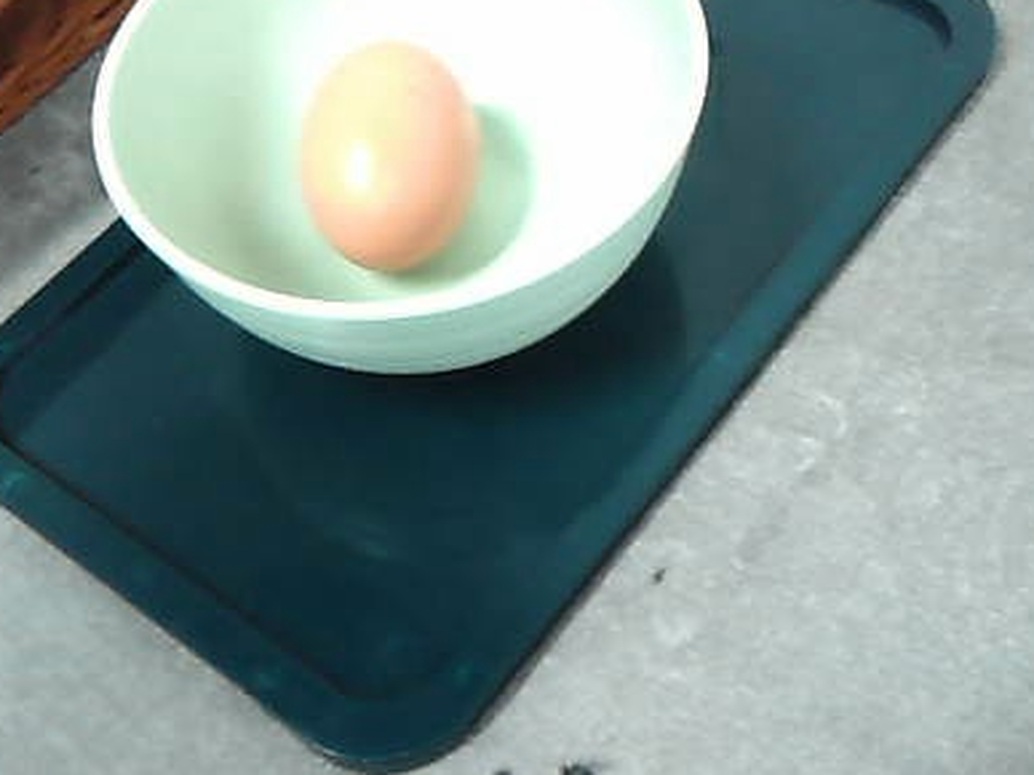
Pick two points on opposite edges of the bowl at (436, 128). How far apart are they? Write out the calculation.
Physical span ≈ 12.6 cm
Endpoints: (94, 128), (693, 128)
Span in the image = 693 − 94 = 599 px
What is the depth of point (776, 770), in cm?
25.0
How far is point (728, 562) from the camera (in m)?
0.271
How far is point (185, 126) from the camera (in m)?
0.283
